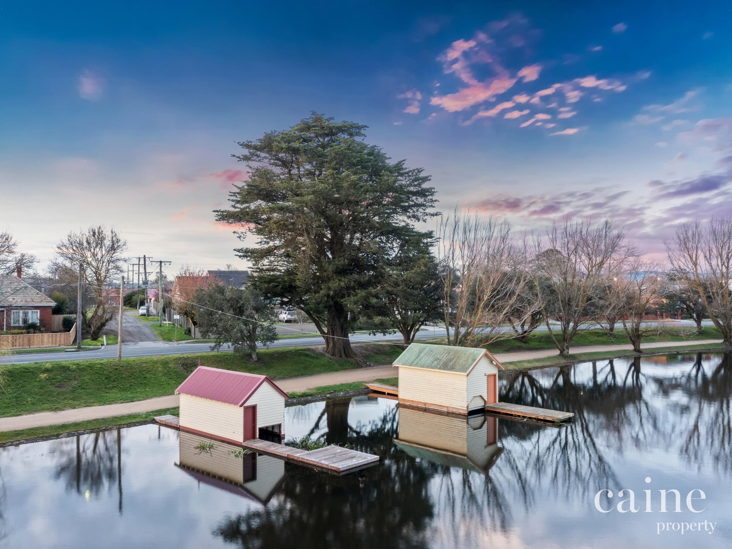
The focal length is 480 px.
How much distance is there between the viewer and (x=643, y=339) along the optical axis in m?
54.1

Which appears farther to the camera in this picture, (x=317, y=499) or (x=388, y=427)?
(x=388, y=427)

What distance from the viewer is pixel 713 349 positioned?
48.4 metres

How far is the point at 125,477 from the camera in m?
15.5

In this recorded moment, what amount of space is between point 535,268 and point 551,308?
5.10 metres

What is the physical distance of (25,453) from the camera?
17.3 m

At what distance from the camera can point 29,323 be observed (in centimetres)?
3922

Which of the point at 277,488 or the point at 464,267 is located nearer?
the point at 277,488

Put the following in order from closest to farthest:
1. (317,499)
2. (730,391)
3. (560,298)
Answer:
1. (317,499)
2. (730,391)
3. (560,298)

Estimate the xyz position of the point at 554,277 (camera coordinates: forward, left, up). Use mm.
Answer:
(44344, -17344, -298)

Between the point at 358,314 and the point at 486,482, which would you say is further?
the point at 358,314

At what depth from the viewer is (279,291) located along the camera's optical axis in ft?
113

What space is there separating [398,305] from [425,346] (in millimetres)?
8709

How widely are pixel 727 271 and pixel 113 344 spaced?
58205mm

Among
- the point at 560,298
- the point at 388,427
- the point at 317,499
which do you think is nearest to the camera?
the point at 317,499

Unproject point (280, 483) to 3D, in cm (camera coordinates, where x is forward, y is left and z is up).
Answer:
(1520, 269, -657)

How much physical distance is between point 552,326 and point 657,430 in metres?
48.6

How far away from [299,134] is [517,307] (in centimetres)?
2115

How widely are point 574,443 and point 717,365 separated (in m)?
28.1

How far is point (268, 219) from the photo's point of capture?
3488 cm

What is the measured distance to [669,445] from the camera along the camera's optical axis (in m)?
19.5

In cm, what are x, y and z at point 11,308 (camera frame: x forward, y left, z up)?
(3888, 2855, -275)

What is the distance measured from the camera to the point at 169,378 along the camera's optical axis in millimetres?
27516
